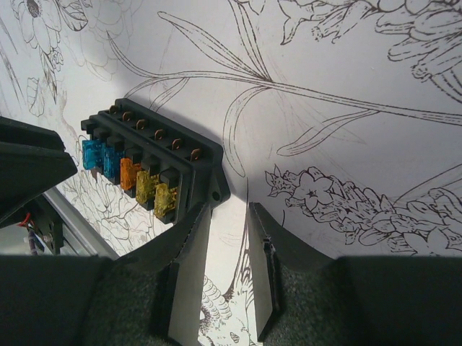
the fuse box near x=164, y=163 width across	2 in.
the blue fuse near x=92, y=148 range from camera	7 in.
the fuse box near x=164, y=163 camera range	6 in.
